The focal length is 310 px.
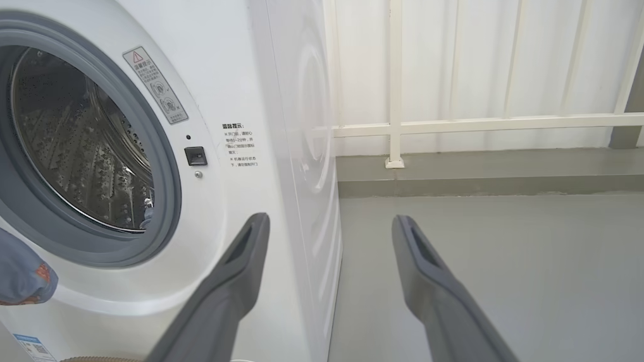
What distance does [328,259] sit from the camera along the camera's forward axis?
60.6 centimetres

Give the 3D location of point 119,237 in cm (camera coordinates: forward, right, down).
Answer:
(47.2, -31.2, 8.8)

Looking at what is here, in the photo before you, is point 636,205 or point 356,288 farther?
point 636,205

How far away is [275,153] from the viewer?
0.31 meters

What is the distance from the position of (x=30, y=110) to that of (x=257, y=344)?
548 millimetres

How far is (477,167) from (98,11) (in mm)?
1118

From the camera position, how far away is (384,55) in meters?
1.01

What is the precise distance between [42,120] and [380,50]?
2.958 ft

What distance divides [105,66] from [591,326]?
870mm

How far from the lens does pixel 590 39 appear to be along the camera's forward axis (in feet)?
3.04

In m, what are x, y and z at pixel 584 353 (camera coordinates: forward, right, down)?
(0.526, 0.458, 0.301)

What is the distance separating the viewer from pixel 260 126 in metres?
0.30

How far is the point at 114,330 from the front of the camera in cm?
48.1

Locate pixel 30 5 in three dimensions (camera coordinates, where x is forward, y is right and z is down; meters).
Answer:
(0.285, -0.289, -0.174)

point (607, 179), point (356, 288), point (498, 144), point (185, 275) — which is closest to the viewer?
point (185, 275)

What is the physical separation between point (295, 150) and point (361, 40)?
0.76 m

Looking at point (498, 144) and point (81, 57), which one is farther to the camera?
point (498, 144)

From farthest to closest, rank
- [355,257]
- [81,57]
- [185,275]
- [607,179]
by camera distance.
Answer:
1. [607,179]
2. [355,257]
3. [185,275]
4. [81,57]

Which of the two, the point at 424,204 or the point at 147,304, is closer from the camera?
the point at 147,304

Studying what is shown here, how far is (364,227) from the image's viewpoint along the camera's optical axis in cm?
95.3

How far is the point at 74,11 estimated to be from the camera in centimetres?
28.4

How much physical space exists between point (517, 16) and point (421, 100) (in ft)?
1.22

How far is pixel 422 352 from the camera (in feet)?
1.87
